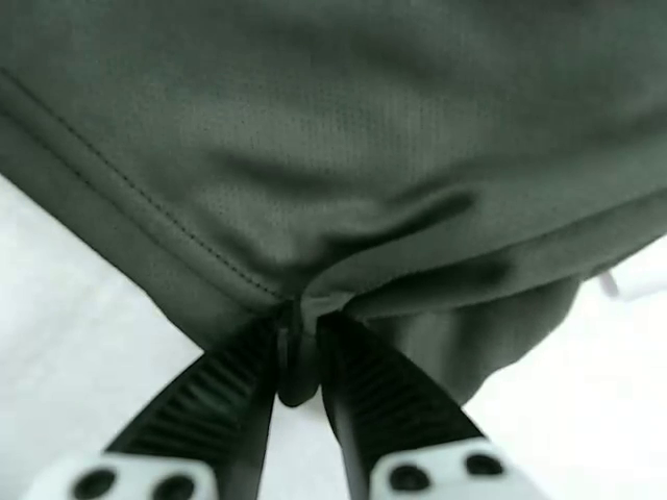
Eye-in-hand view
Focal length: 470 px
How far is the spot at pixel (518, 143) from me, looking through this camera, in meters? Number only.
0.113
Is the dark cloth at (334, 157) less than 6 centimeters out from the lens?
Nope.
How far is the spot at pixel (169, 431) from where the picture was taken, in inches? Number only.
3.3
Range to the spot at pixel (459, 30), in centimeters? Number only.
10.3
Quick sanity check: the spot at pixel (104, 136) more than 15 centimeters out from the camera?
Nope.
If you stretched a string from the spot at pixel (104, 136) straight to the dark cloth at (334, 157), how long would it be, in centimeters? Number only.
5.4
